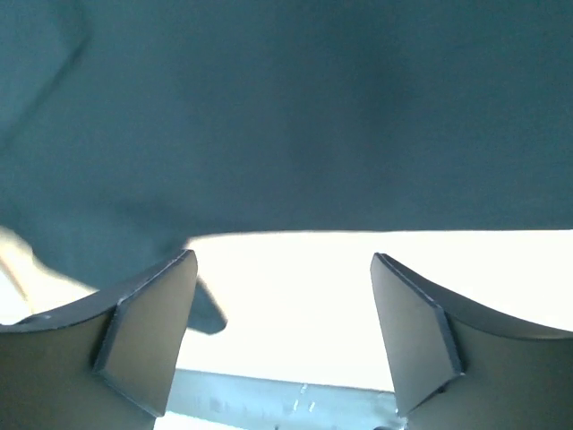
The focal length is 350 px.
Prompt: How far off is pixel [557, 217] from whoever took this picture, in mm?
Response: 204

Prompt: I need to know: is pixel [116, 143] nearer the camera than pixel [71, 230] is?
Response: Yes

Prompt: Answer this for the image: pixel [162, 387] closer to the camera than pixel [547, 322]?
Response: Yes

Prompt: From this vantage point, how far off is pixel [142, 387], in mm?
Response: 95

Prompt: Depth to pixel [91, 114], please. Report lengths in mm.
Response: 281

